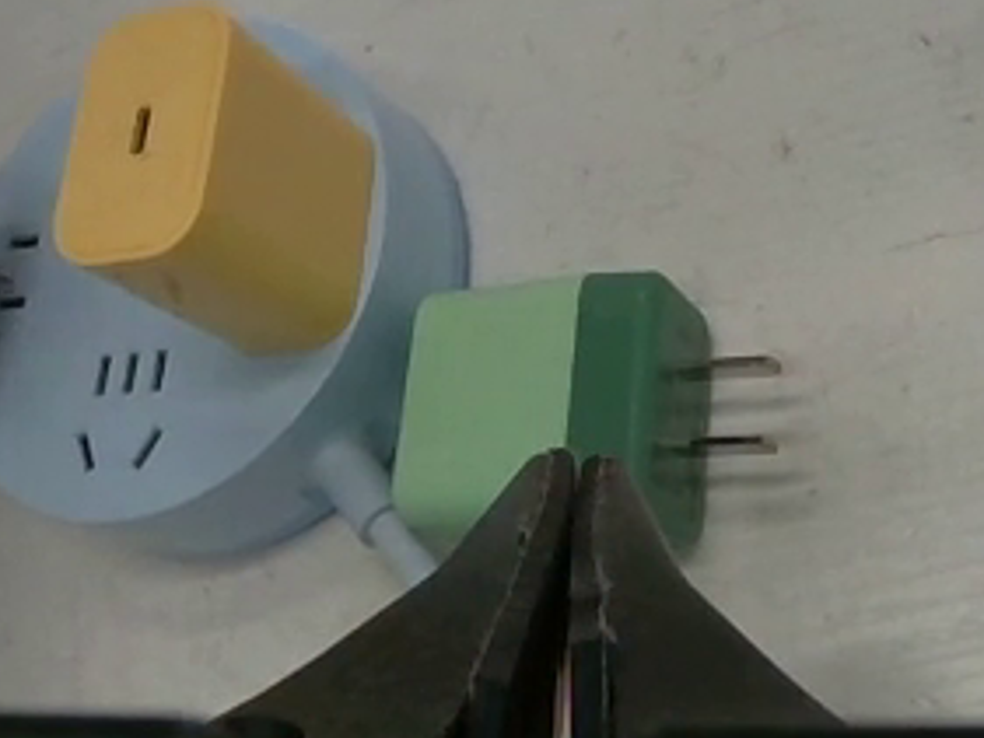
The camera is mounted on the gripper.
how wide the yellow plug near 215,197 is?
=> ~4.8cm
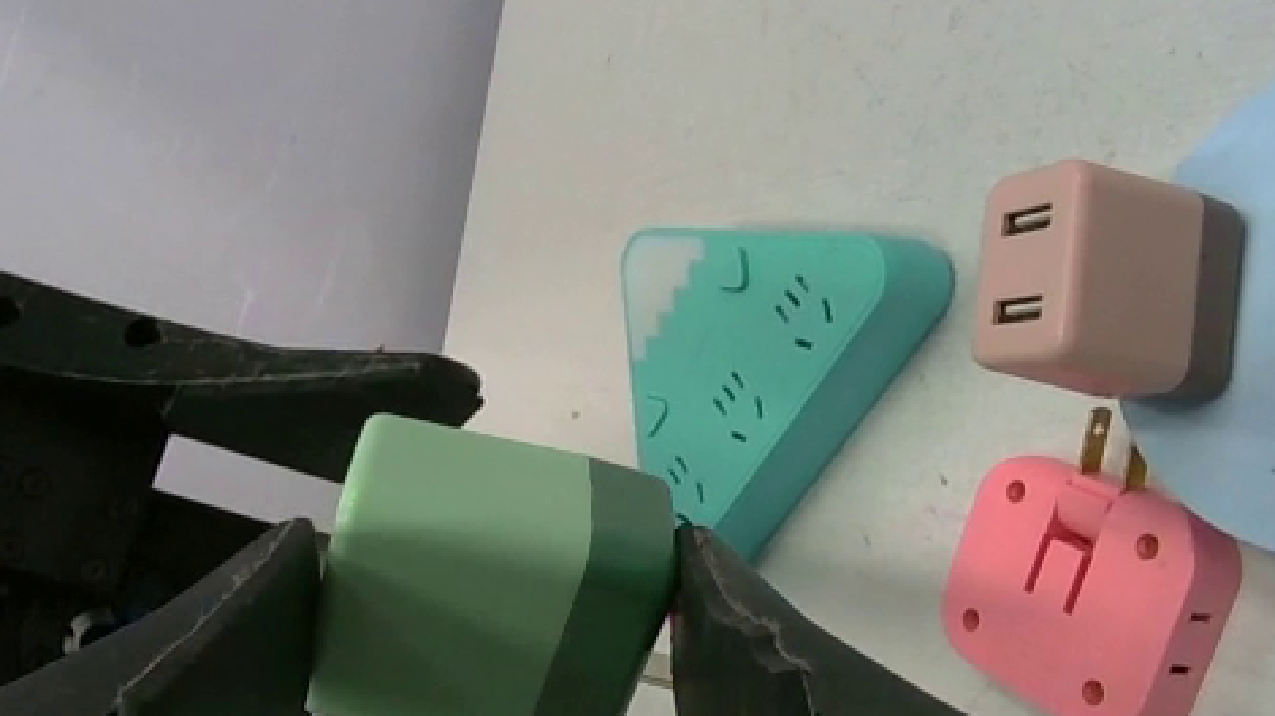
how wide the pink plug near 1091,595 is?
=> ~6.5cm
